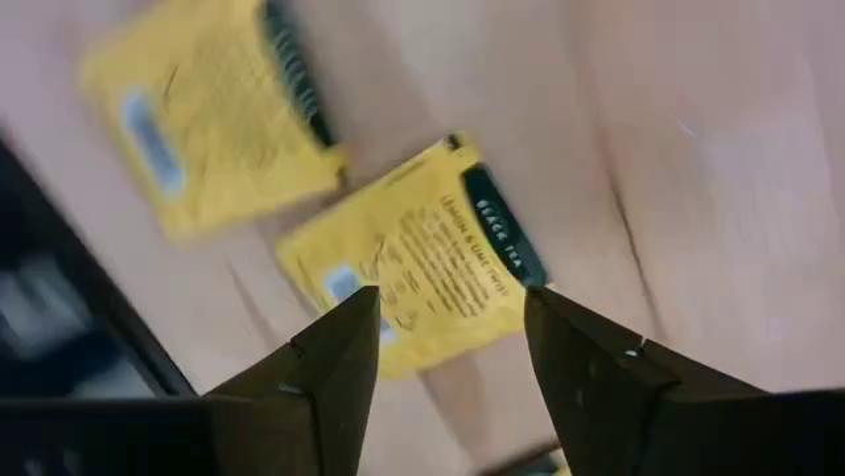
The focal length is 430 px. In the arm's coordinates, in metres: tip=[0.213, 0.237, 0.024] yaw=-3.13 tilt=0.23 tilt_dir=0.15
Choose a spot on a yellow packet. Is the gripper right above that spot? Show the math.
Yellow packet: at (420, 237)
Where the gripper would land: (472, 266)
Error right in the image ≈ -0.017 m
Error up in the image ≈ 0.008 m
Image right, in the arm's axes = (cos(yaw), sin(yaw)) = (cos(-3.13), sin(-3.13)) = (-1.000, -0.012)
Image up, in the arm's axes = (-sin(yaw), cos(yaw)) = (0.012, -1.000)
Move = error right × image right + error up × image up = -0.017 × (-1.000, -0.012) + 0.008 × (0.012, -1.000) = (0.017, -0.008) m
Goal = tip + move = (0.213, 0.237) + (0.017, -0.008) = (0.230, 0.229) m
Length of the move = √(0.017² + (-0.008)²) = 0.019 m
Lined up (within 0.02 m)? 0.019 < 0.02, so yes
